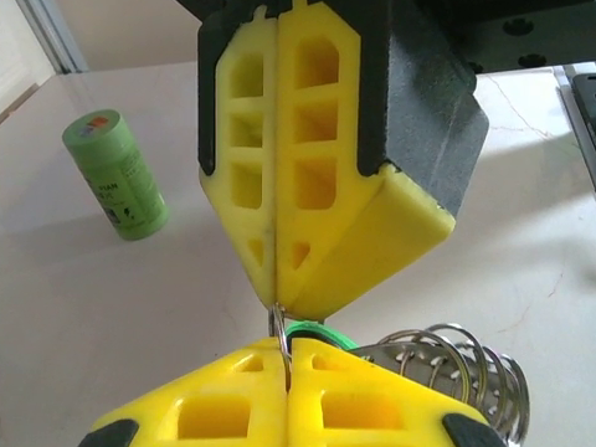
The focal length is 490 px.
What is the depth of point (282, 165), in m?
0.100
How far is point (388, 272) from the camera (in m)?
0.104
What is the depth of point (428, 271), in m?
0.342
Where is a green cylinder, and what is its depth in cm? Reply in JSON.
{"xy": [101, 142], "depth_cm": 37.1}
